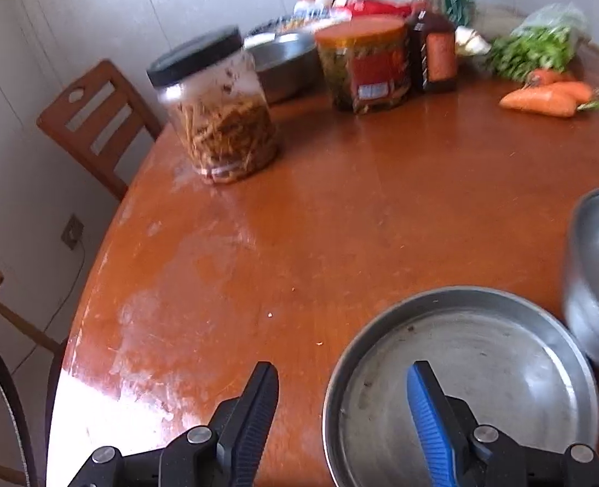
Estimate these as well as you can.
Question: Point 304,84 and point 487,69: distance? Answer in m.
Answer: Approximately 0.253m.

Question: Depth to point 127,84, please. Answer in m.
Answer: Approximately 1.005m.

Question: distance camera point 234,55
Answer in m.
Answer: Approximately 0.260m.

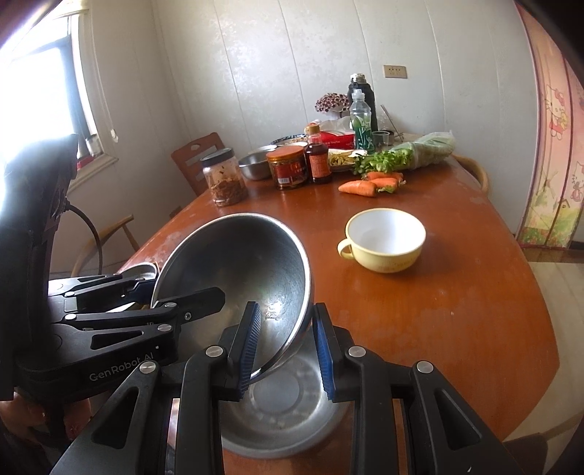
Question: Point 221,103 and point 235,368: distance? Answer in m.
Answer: Approximately 1.539m.

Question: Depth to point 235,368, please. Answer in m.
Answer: Approximately 0.073m.

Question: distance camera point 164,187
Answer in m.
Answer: Approximately 1.267m.

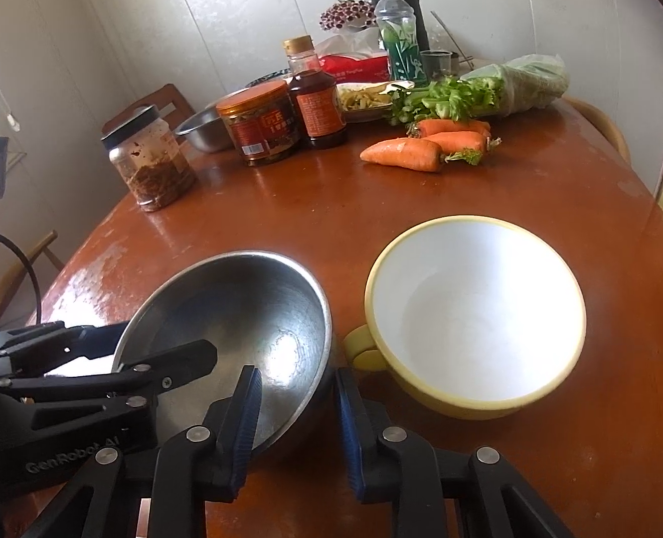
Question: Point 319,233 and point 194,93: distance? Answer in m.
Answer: Approximately 1.236m.

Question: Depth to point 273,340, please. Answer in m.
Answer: Approximately 0.158m.

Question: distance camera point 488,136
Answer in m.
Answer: Approximately 0.309m.

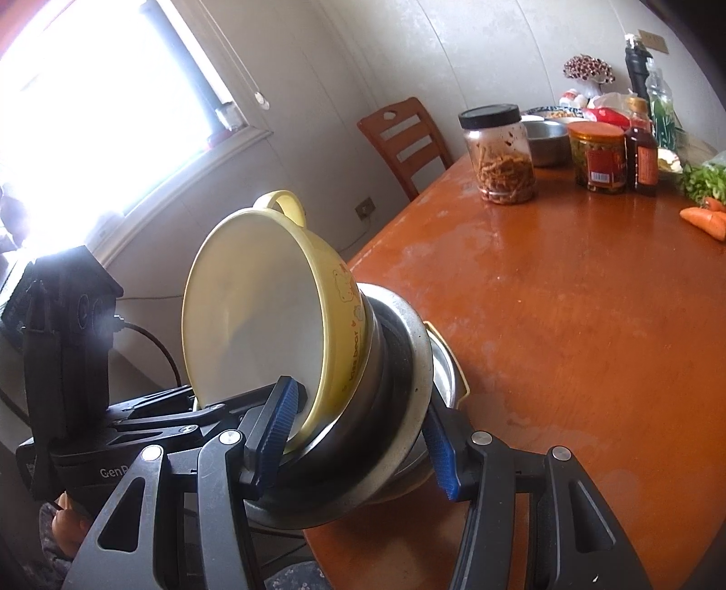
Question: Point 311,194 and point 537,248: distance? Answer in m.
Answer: Approximately 0.985m.

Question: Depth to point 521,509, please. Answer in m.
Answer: Approximately 0.119m.

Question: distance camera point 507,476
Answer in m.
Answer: Approximately 0.057m.

